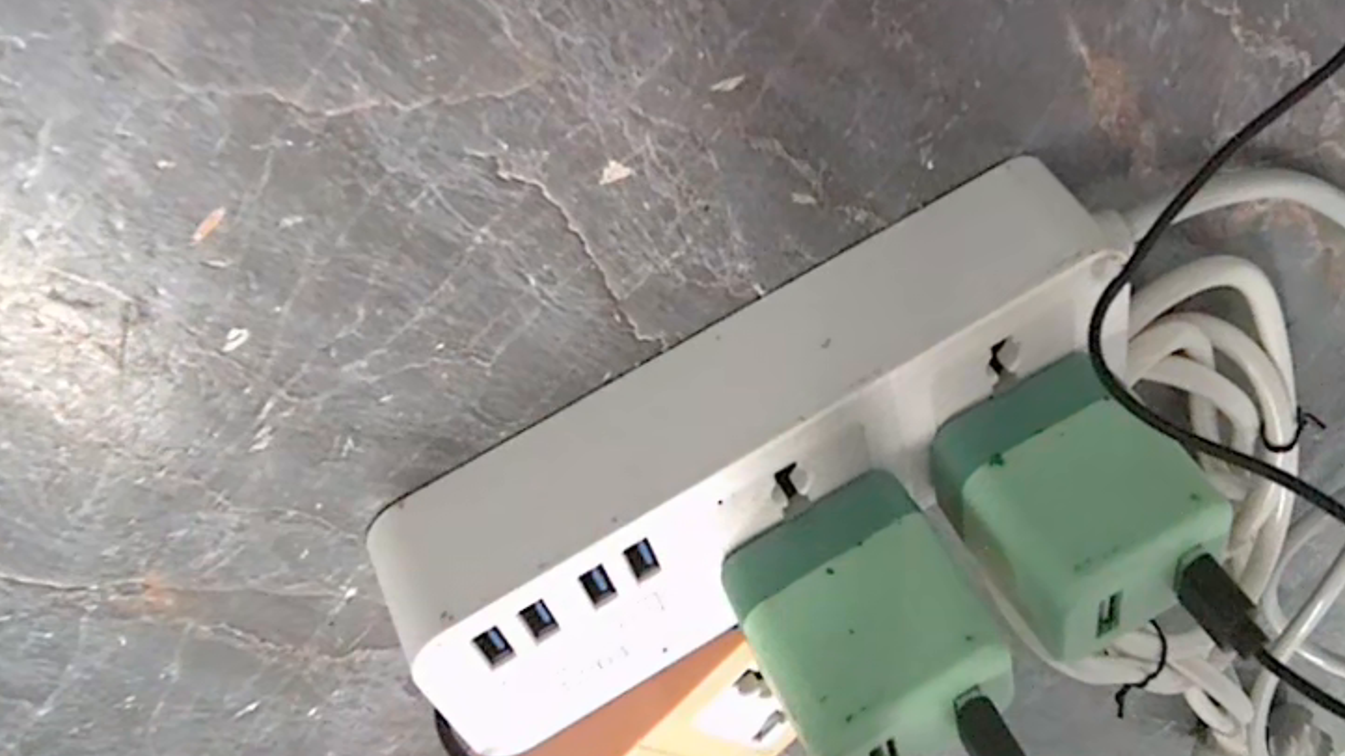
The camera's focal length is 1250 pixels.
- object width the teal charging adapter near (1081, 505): 4.2 cm
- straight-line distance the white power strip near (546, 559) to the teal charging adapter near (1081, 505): 10.0 cm
